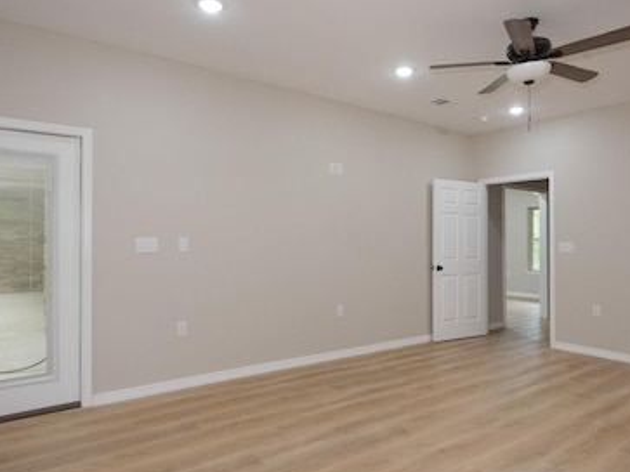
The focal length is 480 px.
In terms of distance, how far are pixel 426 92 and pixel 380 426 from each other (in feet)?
11.4

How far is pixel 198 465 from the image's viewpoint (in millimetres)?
2657

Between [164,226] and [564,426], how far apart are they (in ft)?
11.5

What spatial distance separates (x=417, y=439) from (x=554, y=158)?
14.5 ft

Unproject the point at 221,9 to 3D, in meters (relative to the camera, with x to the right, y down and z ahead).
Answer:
(-0.64, -1.53, 3.46)

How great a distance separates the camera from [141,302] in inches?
157

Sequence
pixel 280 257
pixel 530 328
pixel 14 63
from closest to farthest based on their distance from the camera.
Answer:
pixel 14 63
pixel 280 257
pixel 530 328

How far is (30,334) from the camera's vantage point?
11.8 feet

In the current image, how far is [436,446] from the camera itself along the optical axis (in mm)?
2887

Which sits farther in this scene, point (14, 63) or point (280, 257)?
point (280, 257)

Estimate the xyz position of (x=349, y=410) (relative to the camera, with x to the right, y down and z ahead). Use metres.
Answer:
(0.27, 1.37, 3.58)

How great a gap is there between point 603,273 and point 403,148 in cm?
278

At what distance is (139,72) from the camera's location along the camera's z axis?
4.14 meters

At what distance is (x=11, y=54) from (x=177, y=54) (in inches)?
47.7

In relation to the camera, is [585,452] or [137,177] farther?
[137,177]

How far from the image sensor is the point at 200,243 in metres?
4.36

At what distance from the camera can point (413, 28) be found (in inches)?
147

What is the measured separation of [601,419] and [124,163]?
13.8ft

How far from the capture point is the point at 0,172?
3541mm

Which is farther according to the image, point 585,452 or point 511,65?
point 511,65

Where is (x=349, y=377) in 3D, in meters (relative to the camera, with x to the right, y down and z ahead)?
(0.34, 1.39, 4.52)

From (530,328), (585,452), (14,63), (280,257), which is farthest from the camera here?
(530,328)

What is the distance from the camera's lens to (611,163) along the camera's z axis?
17.9 ft
